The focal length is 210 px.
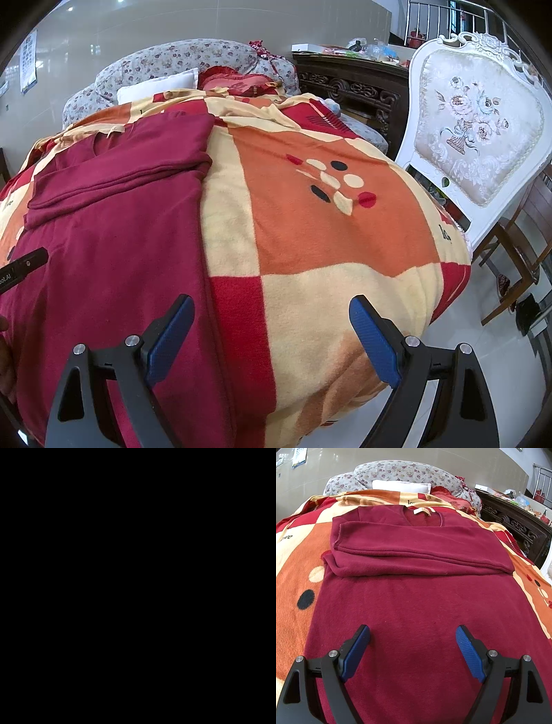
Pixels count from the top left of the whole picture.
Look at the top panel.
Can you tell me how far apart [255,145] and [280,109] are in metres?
0.34

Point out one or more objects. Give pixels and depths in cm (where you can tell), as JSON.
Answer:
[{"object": "white upholstered chair", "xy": [476, 138]}, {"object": "dark carved cabinet", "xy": [356, 83], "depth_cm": 78.9}]

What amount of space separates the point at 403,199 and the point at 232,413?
0.31 metres

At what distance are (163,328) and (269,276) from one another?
0.313 feet

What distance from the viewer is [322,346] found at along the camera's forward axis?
0.420ft

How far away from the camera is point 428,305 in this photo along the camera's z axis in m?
0.17

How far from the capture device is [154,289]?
137mm

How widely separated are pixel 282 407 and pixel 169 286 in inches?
4.48

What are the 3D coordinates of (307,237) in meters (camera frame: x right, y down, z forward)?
(0.033, 0.000, 0.192)

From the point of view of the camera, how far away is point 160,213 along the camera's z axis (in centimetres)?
19.2

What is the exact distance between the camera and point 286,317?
0.14 metres

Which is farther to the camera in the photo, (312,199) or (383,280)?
(312,199)

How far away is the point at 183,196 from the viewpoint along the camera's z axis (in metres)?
0.21

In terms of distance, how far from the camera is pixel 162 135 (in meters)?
0.28

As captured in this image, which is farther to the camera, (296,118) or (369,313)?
(296,118)

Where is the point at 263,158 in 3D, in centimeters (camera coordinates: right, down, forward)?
(-1.2, -12.0, 30.3)

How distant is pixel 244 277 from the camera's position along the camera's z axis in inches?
6.18

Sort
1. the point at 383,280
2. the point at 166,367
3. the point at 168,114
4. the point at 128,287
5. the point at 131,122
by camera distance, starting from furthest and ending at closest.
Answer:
1. the point at 131,122
2. the point at 168,114
3. the point at 383,280
4. the point at 128,287
5. the point at 166,367
